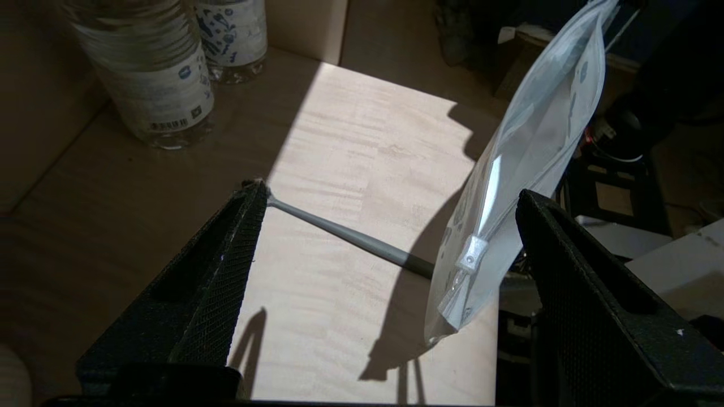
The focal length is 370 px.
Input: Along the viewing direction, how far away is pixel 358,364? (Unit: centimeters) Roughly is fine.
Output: 24 cm
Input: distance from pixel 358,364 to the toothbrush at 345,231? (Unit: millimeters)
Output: 94 mm
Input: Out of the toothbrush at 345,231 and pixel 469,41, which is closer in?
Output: the toothbrush at 345,231
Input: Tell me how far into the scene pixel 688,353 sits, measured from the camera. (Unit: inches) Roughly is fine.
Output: 3 in
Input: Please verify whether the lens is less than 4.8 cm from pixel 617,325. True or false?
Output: false
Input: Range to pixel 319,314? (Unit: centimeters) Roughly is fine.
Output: 25 cm
